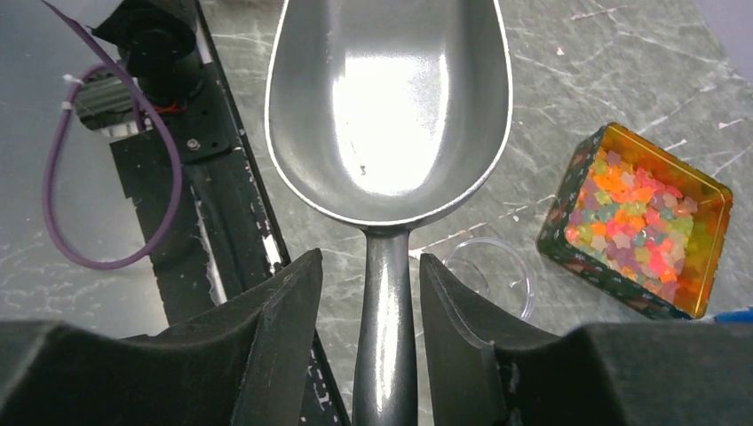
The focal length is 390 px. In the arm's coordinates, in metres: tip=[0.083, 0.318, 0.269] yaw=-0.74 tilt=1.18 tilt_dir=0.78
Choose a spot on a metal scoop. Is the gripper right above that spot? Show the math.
Metal scoop: at (388, 108)
Spot straight below the gripper: (368, 259)
Offset right in the image ≈ 0.007 m
Offset up in the image ≈ 0.062 m
Image right, in the arm's axes = (cos(yaw), sin(yaw)) = (cos(-0.74), sin(-0.74)) = (0.738, -0.674)
Image up, in the arm's axes = (-sin(yaw), cos(yaw)) = (0.674, 0.738)
Move = offset right × image right + offset up × image up = 0.007 × (0.738, -0.674) + 0.062 × (0.674, 0.738) = (0.047, 0.041) m
New position = tip + move = (0.083, 0.318) + (0.047, 0.041) = (0.130, 0.359) m
Distance to move = √(0.047² + 0.041²) = 0.062 m
Lined up (within 0.02 m)? 0.062 ≥ 0.02, so no
